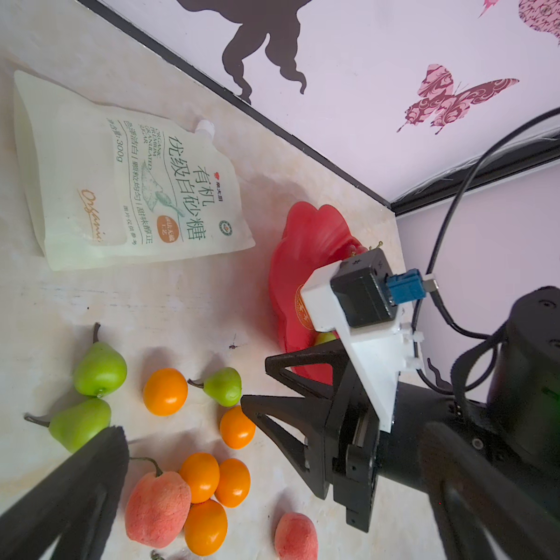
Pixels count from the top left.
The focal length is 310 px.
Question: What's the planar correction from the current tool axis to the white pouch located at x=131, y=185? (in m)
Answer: left by 0.116 metres; up by 0.026 metres

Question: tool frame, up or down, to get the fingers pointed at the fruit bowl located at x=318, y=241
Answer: down

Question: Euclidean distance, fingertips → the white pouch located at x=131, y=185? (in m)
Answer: 0.239 metres

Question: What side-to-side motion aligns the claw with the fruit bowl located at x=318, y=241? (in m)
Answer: right by 0.074 metres

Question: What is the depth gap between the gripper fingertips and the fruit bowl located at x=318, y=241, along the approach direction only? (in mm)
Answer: 361 millimetres

